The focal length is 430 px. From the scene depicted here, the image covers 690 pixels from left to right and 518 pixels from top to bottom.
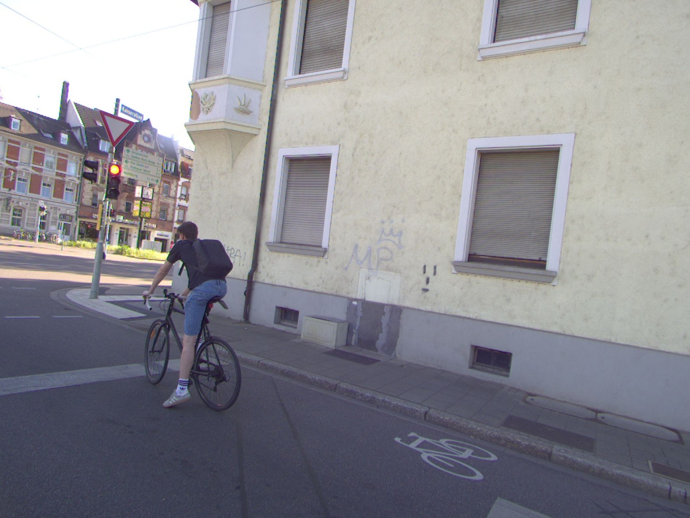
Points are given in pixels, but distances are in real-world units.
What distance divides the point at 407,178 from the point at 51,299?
8.31 metres

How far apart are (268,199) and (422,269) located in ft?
12.5

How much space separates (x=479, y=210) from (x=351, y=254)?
2.40 m

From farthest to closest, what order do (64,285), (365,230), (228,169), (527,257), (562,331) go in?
(64,285)
(228,169)
(365,230)
(527,257)
(562,331)

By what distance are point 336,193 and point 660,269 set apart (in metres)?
5.21

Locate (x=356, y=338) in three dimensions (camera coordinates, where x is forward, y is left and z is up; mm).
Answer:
(7603, -207, -1378)

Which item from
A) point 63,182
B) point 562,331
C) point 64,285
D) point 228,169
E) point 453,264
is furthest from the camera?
point 63,182

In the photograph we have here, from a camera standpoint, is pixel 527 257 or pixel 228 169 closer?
pixel 527 257

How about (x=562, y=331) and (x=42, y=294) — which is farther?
(x=42, y=294)

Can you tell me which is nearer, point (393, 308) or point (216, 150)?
point (393, 308)

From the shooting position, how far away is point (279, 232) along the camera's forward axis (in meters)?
8.96

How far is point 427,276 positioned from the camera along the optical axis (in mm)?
7067

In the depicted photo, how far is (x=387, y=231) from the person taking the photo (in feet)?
24.7

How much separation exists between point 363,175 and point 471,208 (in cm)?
208

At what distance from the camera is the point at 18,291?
10.1m

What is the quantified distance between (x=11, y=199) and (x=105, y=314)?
52816 millimetres

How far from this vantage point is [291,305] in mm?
8439

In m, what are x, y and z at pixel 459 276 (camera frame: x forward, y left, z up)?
(6.77, -1.84, -0.28)

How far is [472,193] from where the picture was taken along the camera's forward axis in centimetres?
675

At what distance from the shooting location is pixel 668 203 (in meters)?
5.41

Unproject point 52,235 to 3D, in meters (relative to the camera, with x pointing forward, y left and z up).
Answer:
(48.83, 33.04, 2.50)

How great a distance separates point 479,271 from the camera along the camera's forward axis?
21.3ft

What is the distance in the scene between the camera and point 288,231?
8918 mm
